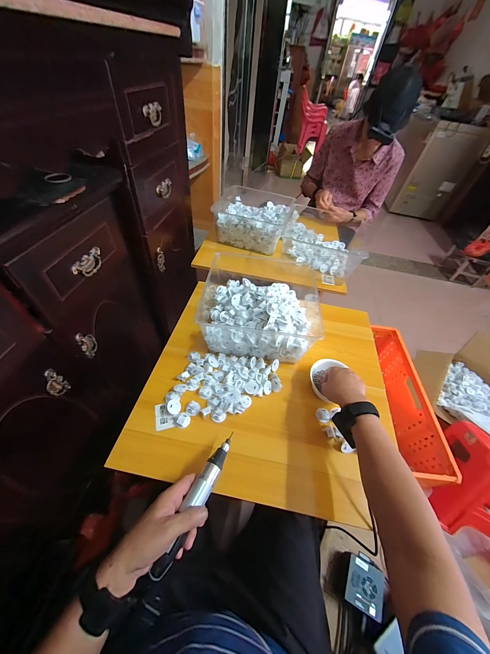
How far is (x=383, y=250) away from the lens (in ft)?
6.840

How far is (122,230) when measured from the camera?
1.969 feet

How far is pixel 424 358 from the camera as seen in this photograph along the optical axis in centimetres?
112.3

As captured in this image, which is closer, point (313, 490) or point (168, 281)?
point (313, 490)

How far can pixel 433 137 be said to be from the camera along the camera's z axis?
1.814 metres

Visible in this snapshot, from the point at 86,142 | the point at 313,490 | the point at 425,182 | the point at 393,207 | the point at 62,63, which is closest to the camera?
the point at 62,63

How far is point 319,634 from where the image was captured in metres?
0.414

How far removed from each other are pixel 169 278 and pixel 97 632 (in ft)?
2.685

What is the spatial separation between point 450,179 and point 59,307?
2711 mm

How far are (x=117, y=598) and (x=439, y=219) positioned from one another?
2842mm

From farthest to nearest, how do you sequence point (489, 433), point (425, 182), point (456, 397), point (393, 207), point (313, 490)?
point (393, 207) → point (425, 182) → point (456, 397) → point (489, 433) → point (313, 490)

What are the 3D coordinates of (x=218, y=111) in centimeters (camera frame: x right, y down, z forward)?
(-15.4, -122.8, 134.2)

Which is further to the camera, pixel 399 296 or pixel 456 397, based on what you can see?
pixel 399 296

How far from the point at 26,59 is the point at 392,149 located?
4.090 ft

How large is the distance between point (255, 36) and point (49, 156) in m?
2.096

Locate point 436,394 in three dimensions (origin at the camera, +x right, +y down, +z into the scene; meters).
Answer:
(0.776, 0.271, 0.953)

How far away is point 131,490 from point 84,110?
0.840 m

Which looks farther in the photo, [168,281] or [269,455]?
[168,281]

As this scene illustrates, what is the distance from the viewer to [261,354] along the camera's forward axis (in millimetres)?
619

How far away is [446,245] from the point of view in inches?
71.48

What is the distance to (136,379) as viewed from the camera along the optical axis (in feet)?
2.752

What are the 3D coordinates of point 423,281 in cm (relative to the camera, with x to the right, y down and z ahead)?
(127.9, -32.8, 168.7)

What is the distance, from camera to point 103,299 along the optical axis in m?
0.611
